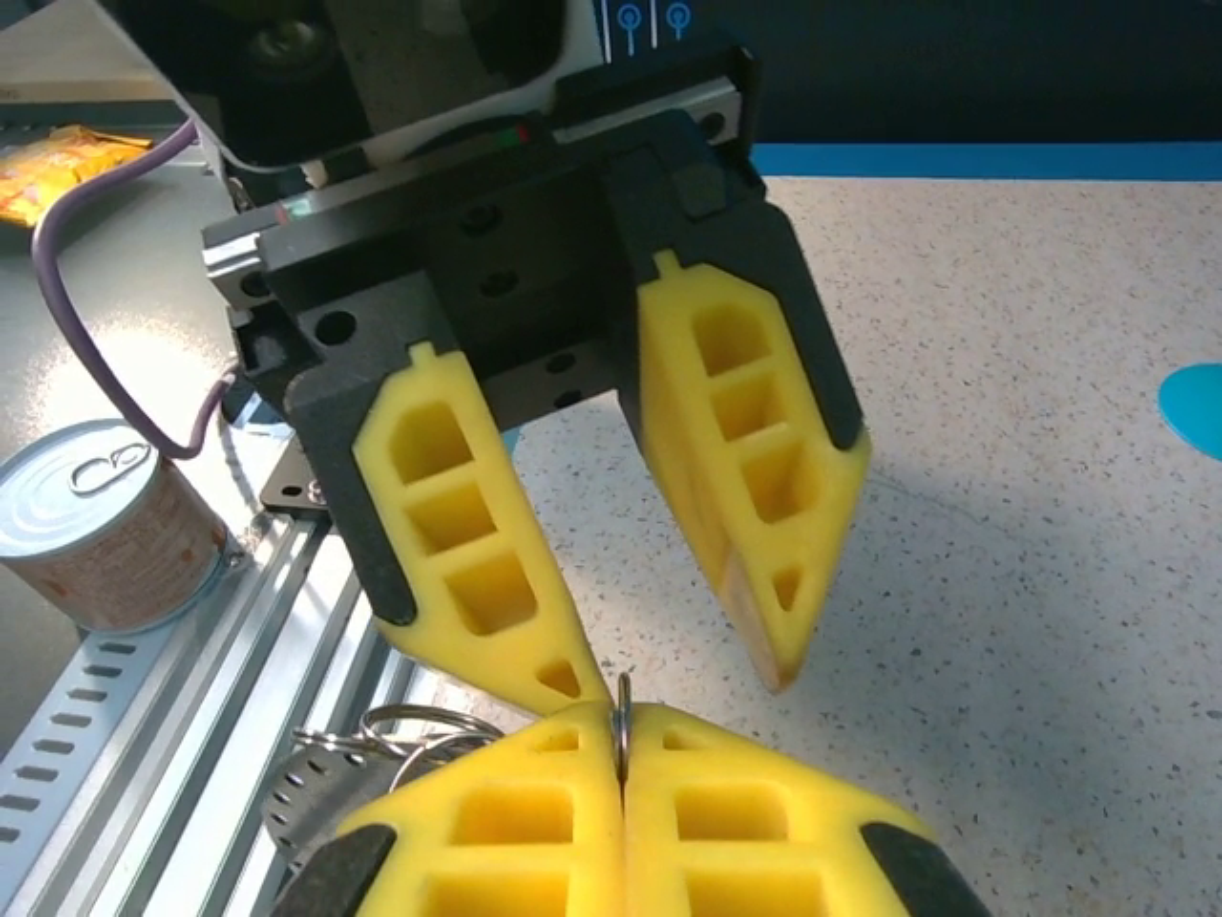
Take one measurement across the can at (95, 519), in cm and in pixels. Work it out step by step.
Real size ≈ 9.6 cm
Opposite edges: (18, 453), (192, 603)
Apparent size = √((192 − 18)² + (603 − 453)²) = 230 px
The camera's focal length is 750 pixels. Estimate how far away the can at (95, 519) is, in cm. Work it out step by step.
Depth = focal length × real size / apparent size = 750 × 9.6 / 230 = 31.3 cm
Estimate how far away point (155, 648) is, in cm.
32.6
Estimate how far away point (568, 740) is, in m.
0.081
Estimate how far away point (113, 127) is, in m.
0.691
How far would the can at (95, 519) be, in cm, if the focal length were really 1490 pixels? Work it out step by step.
Depth = focal length × real size / apparent size = 1490 × 9.6 / 230 = 62.2 cm
